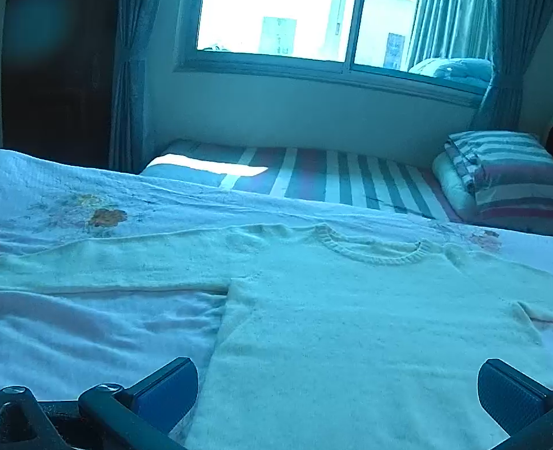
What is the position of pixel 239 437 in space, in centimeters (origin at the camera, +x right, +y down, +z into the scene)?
(-3.3, 16.5, 30.6)

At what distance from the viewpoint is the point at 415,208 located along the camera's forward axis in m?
1.65

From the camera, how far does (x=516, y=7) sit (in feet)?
5.78

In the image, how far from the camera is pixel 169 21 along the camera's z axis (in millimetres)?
2062

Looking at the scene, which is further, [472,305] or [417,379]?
[472,305]

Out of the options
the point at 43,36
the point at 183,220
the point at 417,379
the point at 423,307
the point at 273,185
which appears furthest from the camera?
the point at 43,36

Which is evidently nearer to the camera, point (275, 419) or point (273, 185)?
point (275, 419)

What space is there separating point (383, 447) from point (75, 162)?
253.5cm

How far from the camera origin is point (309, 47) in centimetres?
220.2

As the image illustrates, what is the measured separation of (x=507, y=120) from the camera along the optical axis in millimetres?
2025

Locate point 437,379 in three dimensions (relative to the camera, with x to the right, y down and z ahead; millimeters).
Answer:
(153, 150, 373)

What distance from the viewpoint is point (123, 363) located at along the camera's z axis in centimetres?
37.4

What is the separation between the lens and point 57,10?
6.682ft

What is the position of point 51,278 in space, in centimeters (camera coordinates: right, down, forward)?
(-28.4, 6.0, 47.9)

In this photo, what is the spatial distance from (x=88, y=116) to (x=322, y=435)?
2.42 m

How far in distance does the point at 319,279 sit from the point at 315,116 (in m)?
1.83

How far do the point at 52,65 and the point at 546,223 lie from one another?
270.0 cm

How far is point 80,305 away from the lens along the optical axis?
44.4 centimetres

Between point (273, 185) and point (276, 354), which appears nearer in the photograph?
point (276, 354)

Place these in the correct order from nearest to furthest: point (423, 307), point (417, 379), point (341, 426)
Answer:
1. point (341, 426)
2. point (417, 379)
3. point (423, 307)

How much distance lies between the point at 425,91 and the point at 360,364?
2.06m

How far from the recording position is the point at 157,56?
2140 millimetres

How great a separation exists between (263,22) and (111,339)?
2149mm
